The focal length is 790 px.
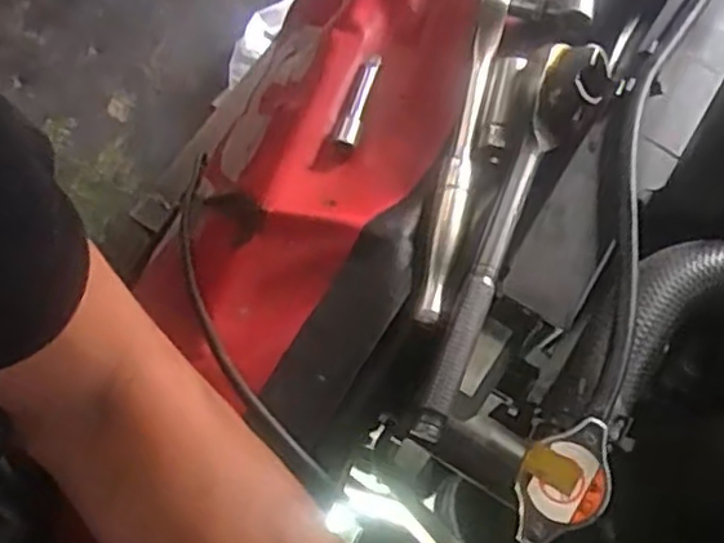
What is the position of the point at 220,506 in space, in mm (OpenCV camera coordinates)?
(-63, 105, 351)

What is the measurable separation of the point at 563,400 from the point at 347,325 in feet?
0.41

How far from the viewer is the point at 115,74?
1.67 meters

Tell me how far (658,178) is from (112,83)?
56.76 inches

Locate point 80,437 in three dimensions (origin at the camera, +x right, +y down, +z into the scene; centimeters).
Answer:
(-12.5, 7.4, 35.2)

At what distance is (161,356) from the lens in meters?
0.36

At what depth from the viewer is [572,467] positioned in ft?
1.19

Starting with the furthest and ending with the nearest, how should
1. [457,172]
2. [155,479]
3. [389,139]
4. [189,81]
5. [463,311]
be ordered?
[189,81], [389,139], [457,172], [463,311], [155,479]

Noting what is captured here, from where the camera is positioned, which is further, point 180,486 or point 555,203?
point 555,203

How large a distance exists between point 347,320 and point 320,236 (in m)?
0.06

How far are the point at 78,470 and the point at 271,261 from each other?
0.17 m

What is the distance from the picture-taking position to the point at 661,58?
0.46 metres

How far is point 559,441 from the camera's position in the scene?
0.37 meters

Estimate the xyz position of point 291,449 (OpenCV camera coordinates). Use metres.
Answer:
(-0.038, 0.096, 0.423)

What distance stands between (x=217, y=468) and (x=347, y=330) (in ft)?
0.39

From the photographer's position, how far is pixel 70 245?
31.9 centimetres

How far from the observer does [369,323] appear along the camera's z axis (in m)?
0.44

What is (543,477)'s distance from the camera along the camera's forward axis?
36.5 cm

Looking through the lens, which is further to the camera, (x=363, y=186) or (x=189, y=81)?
(x=189, y=81)

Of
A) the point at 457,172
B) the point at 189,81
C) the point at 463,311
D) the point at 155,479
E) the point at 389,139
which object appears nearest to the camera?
the point at 155,479

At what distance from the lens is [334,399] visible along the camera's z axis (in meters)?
0.43

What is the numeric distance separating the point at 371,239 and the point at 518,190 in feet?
0.29

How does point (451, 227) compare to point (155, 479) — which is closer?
point (155, 479)
